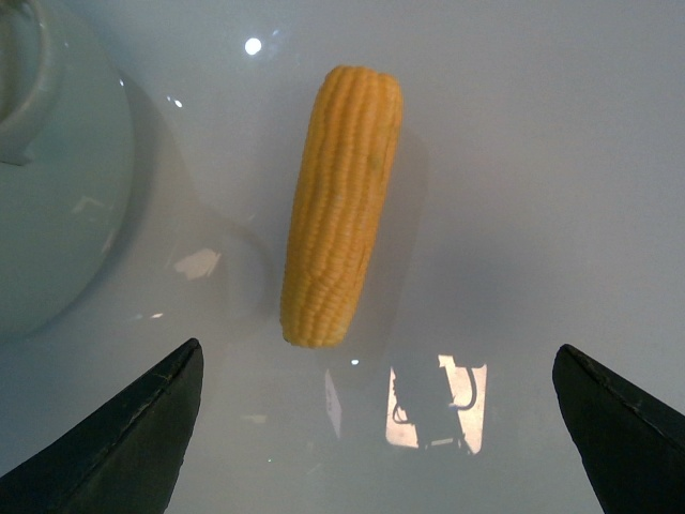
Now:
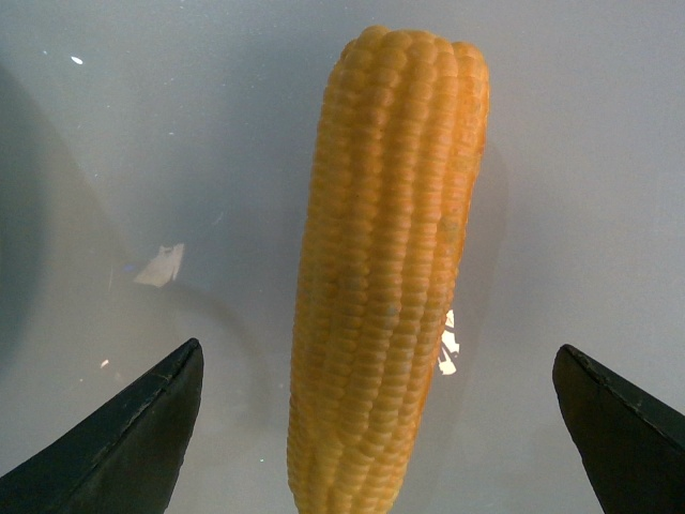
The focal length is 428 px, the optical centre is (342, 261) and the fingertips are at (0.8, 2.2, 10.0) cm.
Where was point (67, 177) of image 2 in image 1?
[169, 161]
